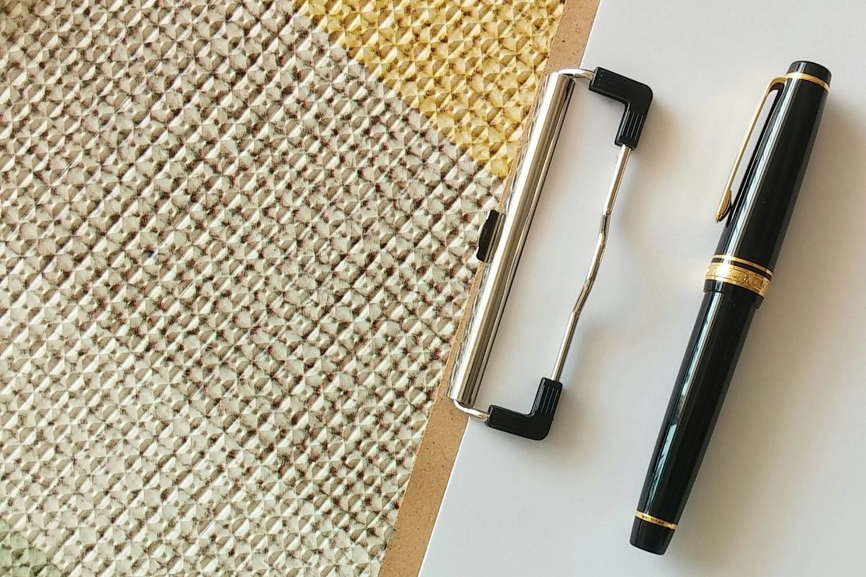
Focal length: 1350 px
(1) Could you tell me how long the gold pen clip near x=744, y=148 is in the real world in m? No need to be exact.
Solution: 0.04
(2) Compute the real length of the capped fountain pen near x=730, y=293. Answer in m. No need to be exact.
Solution: 0.13
(3) Quick question, how long is the metal clipboard clip near x=512, y=244 in m? No need to be exact.
Solution: 0.09
